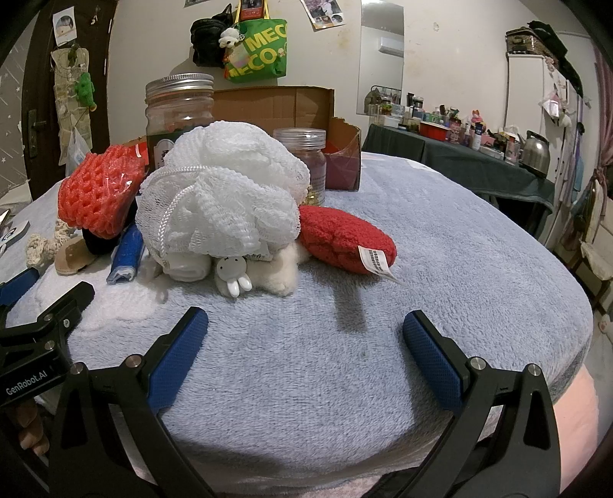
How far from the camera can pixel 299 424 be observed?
0.066 meters

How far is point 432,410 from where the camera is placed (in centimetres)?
6.7

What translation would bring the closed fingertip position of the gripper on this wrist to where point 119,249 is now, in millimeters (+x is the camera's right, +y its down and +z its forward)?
(-133, -33, 1)

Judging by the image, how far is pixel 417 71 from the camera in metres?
1.097

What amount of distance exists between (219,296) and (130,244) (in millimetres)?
84

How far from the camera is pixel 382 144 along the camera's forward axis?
113.4 centimetres

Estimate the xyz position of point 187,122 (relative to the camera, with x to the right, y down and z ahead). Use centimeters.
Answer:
(-8.2, -8.5, 13.6)

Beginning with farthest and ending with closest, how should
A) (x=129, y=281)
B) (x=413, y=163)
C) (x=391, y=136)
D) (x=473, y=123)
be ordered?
(x=473, y=123)
(x=391, y=136)
(x=413, y=163)
(x=129, y=281)

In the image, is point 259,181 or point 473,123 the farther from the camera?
point 473,123

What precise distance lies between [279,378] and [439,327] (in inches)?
3.29

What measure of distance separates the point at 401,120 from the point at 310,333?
57.66 inches

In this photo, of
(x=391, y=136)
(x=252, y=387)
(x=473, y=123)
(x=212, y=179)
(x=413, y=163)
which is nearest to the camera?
(x=252, y=387)

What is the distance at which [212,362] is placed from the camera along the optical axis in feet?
0.284

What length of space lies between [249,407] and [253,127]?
0.132 metres

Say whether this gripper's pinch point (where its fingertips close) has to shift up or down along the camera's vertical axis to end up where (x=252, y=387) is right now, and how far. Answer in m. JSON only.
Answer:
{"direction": "down", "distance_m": 0.019}

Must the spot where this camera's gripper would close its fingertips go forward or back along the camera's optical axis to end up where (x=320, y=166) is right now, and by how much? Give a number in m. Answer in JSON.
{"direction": "forward", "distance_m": 0.044}

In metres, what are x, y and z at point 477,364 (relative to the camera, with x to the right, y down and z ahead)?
(0.061, 0.042, 0.058)

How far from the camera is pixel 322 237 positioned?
131 millimetres

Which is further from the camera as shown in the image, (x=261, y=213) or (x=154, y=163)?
(x=154, y=163)

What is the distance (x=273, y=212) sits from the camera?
0.103 m

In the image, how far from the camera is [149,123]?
0.425ft

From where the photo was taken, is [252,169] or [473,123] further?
[473,123]

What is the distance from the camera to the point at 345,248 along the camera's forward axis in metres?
0.121

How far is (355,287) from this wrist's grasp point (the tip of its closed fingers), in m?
0.031

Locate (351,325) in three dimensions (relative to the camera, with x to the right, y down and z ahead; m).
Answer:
(0.023, 0.039, 0.108)

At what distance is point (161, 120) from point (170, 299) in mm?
122
